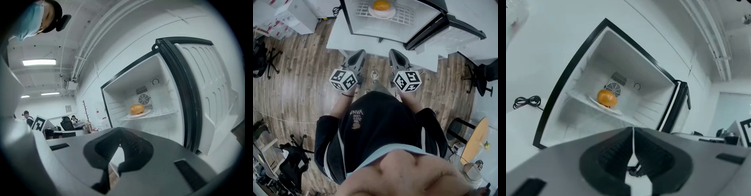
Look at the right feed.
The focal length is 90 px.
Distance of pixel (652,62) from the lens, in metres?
It's 0.325m away.
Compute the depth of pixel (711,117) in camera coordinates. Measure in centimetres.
Maybe 209.0cm.
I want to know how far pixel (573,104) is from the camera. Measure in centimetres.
That's 42.4cm.
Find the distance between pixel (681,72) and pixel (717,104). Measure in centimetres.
Roughly 189.1cm.
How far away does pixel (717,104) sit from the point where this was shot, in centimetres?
Roughly 202.6cm.
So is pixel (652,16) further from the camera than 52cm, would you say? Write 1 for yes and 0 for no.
1
